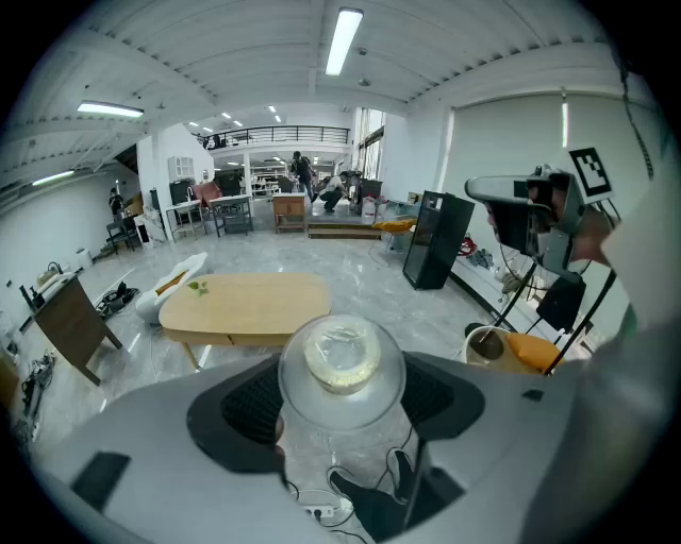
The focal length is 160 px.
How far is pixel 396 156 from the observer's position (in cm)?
340.0

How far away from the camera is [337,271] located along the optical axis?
2103mm

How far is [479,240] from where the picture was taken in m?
1.800

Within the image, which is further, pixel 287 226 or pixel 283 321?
pixel 287 226

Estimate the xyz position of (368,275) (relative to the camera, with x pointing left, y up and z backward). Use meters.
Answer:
(-0.365, -0.047, -2.074)

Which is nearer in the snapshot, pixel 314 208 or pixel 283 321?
pixel 283 321

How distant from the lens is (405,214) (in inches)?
101.45

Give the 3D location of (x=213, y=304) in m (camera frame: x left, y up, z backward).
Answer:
(0.699, -0.178, -0.746)

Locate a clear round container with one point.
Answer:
(341,360)

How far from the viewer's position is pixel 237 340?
2.098 ft

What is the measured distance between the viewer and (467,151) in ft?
5.695

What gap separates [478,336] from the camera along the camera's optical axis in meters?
0.718

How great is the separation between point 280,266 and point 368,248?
1.578m

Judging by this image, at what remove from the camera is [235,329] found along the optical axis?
0.623 meters

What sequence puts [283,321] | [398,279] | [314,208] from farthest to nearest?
[314,208] → [398,279] → [283,321]

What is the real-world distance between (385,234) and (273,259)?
2.160 meters

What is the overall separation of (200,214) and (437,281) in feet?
16.091

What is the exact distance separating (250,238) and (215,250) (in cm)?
73.0
